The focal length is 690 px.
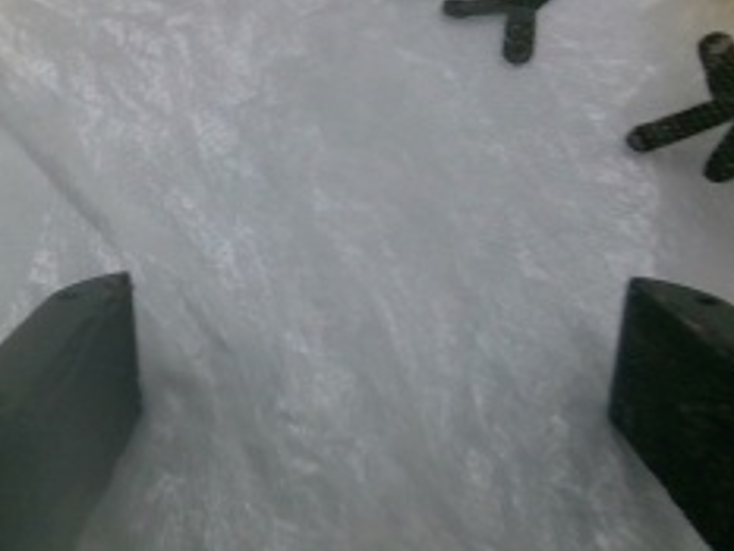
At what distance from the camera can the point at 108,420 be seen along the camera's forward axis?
7.9cm

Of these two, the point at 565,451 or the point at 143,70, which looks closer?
the point at 565,451

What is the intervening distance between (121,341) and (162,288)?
28 mm

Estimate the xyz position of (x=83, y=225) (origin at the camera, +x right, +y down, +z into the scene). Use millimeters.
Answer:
(-49, -9, 115)

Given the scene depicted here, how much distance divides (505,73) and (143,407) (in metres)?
0.088

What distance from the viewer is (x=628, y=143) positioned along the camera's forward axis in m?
0.124

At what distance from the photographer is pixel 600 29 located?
13.4cm

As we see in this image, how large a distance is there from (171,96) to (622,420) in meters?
0.094

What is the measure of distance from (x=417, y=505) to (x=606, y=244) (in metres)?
0.053

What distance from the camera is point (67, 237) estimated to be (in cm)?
11.3

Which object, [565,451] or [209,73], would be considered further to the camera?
[209,73]

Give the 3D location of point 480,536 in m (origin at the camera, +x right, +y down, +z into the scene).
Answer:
(0.016, 0.037, 0.098)

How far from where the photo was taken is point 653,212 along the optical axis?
119 mm

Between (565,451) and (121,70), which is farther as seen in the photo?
(121,70)

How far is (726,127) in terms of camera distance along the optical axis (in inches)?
4.93

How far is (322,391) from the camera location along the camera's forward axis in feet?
0.342

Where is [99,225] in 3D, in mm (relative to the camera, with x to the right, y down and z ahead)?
(-46, -9, 115)

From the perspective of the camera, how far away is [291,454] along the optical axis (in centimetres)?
10.0

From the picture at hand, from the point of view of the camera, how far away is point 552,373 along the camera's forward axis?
0.355 ft

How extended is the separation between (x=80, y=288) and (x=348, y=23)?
0.258 ft

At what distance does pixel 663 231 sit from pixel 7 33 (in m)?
0.128
